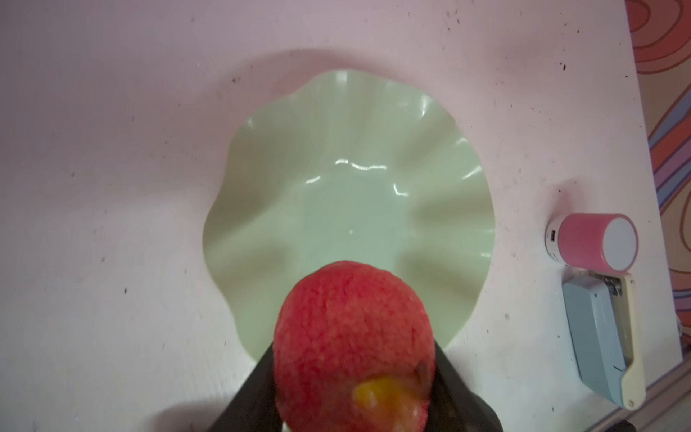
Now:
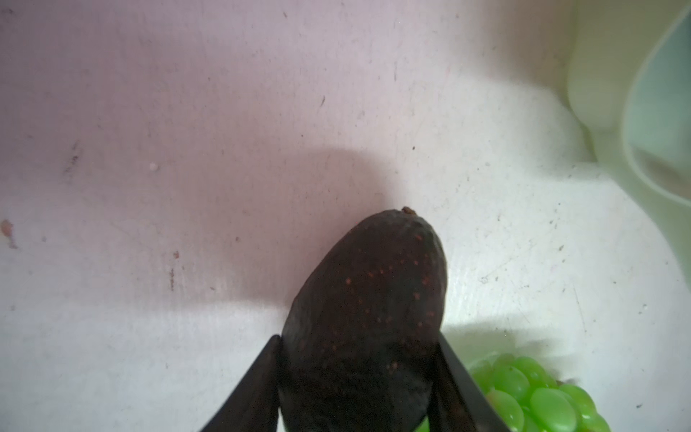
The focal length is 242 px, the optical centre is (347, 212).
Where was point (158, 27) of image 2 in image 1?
[71, 353]
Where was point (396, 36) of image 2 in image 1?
[191, 304]
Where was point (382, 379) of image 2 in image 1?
moved
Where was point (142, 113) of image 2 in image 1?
[68, 393]
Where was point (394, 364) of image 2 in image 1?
moved
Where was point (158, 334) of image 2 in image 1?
out of view
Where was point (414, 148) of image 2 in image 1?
[221, 346]
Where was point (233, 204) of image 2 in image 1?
[125, 417]
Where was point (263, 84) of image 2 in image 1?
[128, 353]
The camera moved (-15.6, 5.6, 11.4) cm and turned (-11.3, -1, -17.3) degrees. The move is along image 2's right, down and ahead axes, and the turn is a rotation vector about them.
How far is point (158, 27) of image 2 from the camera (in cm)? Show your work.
Same point in image 1: (71, 353)
Lens distortion: small, but non-square pixels can throw off triangulation
Estimated depth ~ 8.4 cm
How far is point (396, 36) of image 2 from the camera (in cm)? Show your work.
Same point in image 1: (191, 304)
Lens distortion: small, but non-square pixels can throw off triangulation
Estimated depth ~ 9.8 cm
